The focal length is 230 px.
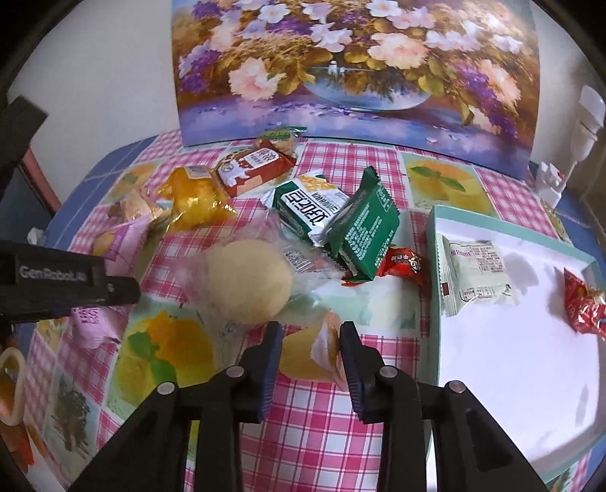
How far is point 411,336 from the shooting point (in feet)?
0.477

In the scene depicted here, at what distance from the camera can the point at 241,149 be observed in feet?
0.989

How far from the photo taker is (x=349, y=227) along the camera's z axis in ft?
0.468

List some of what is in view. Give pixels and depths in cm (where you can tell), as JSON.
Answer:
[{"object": "pale green sachet", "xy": [475, 273], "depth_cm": 14.1}, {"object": "red crinkled wrapper", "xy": [581, 305]}, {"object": "teal-rimmed tray", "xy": [432, 242], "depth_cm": 15.9}, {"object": "small red candy wrapper", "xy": [403, 261], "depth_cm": 16.0}, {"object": "small yellow jelly cup", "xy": [311, 356]}]

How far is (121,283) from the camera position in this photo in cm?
10.9

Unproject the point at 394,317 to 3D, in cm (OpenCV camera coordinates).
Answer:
(6.2, 3.6, 15.4)

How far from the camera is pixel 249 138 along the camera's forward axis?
0.318 metres

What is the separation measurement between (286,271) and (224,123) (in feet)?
1.001

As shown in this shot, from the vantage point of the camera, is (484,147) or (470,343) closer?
(470,343)

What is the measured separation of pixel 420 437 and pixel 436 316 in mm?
98

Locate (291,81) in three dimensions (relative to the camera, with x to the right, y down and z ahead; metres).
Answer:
(-0.021, -0.256, 0.247)

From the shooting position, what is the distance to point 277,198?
0.190 meters

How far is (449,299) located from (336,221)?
10.1 centimetres

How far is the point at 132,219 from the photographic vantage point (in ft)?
0.633

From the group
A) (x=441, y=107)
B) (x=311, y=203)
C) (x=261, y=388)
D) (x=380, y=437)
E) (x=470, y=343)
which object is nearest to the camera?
(x=261, y=388)

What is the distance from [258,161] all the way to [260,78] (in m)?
0.157

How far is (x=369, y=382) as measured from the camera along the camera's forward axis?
0.072 m

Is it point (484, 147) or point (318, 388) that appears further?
point (484, 147)
